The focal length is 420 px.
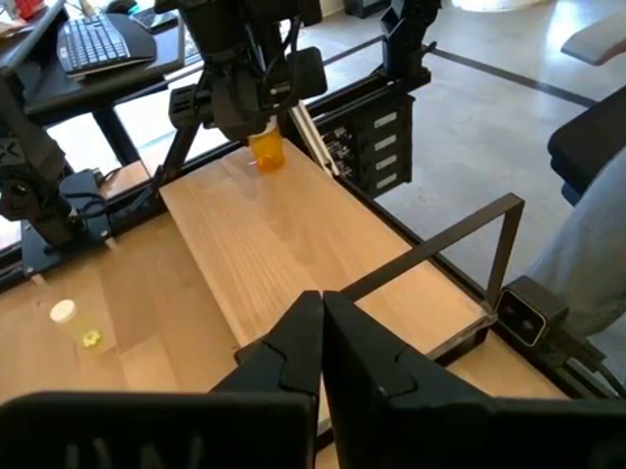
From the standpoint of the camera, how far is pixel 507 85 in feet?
7.51

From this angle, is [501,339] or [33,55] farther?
[33,55]

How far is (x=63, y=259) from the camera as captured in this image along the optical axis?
55.1 cm

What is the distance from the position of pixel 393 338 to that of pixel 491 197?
5.829 ft

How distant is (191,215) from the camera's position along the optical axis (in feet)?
1.74

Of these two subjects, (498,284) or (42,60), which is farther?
(42,60)

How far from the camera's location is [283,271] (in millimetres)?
441

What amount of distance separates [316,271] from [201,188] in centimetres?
23.0

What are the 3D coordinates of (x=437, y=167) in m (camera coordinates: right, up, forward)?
(0.541, 0.294, 1.895)

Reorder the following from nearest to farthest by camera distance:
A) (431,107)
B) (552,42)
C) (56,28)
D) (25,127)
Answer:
(25,127) < (56,28) < (431,107) < (552,42)

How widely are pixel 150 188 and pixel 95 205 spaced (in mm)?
88

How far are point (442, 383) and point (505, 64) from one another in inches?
109.68

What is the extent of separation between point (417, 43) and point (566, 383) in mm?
566

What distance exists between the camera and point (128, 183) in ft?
2.21

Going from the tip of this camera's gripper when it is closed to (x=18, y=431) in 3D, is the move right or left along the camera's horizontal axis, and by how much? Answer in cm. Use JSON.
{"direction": "left", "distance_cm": 2.7}

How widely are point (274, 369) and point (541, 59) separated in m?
2.85

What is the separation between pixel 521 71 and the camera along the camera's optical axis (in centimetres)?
237.1

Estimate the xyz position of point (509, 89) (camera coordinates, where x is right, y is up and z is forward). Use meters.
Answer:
(1.011, 0.753, 2.256)

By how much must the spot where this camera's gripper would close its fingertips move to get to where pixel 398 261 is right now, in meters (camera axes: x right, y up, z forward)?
(0.047, 0.005, 0.140)

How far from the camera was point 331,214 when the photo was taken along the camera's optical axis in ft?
1.61

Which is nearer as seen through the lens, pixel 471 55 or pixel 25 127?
pixel 25 127

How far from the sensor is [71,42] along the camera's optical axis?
98.0 cm

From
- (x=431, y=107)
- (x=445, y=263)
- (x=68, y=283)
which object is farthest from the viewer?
(x=431, y=107)

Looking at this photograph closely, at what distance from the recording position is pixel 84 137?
7.361 feet

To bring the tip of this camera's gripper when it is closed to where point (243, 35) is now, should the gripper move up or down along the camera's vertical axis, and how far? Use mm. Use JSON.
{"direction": "up", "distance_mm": 217}

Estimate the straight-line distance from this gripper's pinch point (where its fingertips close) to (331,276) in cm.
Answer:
31.8

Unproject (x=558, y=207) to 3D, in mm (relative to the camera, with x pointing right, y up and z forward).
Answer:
(897, 98, 1606)
